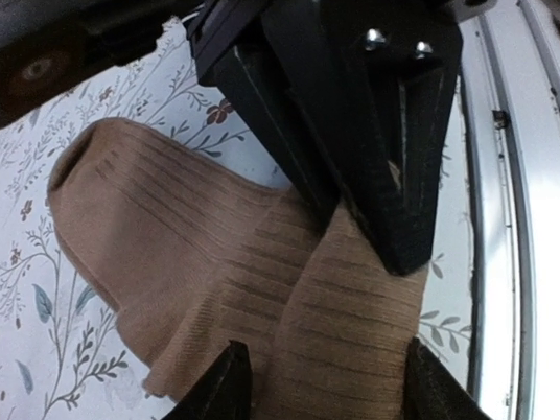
Question: move needed by the fingertips to reach the brown knit at (205, 259), gripper frame
Answer: 4.6 cm to the left / 0.6 cm up / 4.0 cm forward

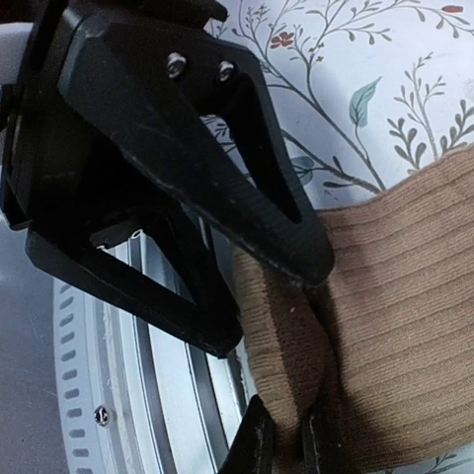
Question: move needed by the fingertips to reach the brown knit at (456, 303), gripper frame
Answer: 4.9 cm to the right / 3.2 cm up / 0.9 cm forward

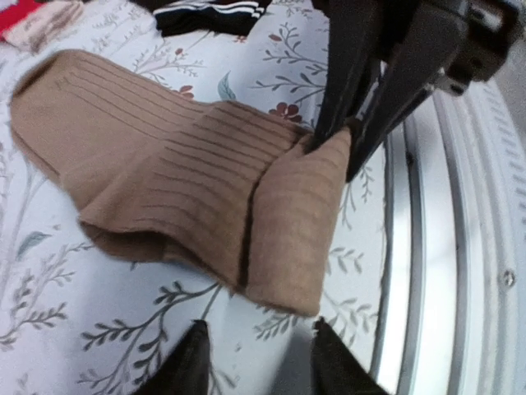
Question: move needed by the fingertips to reach the brown knit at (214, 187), gripper frame
Answer: 1.9 cm to the left / 4.2 cm up / 3.9 cm forward

